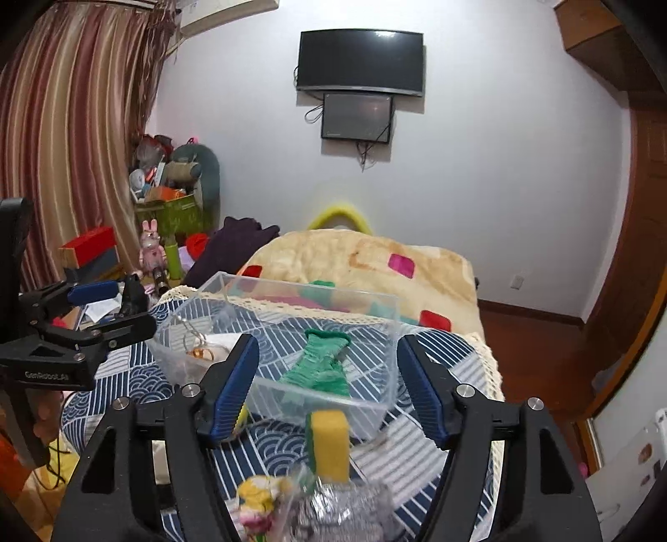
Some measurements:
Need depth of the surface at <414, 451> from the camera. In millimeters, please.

188

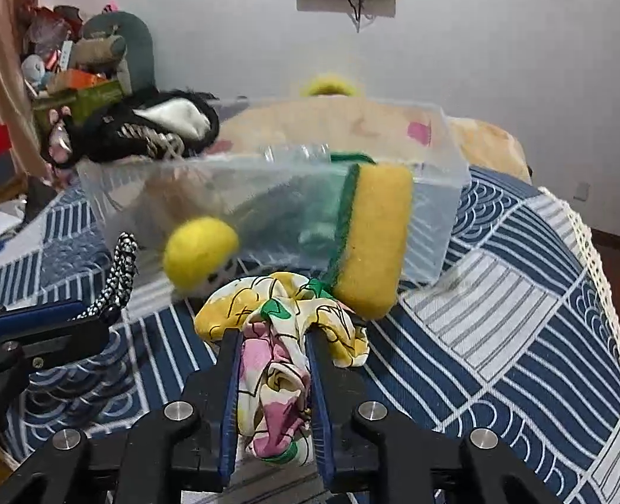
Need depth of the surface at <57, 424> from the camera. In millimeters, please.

138

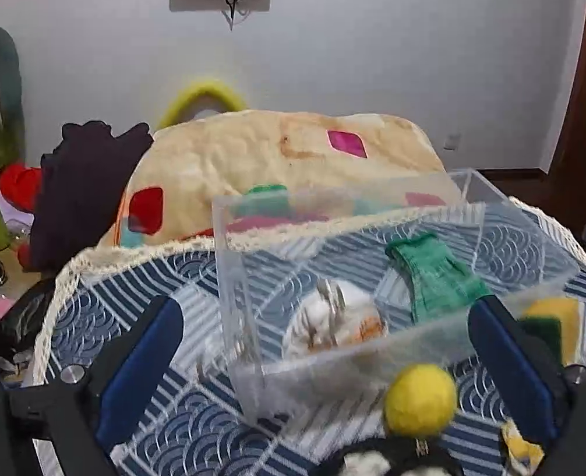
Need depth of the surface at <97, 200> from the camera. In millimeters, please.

615

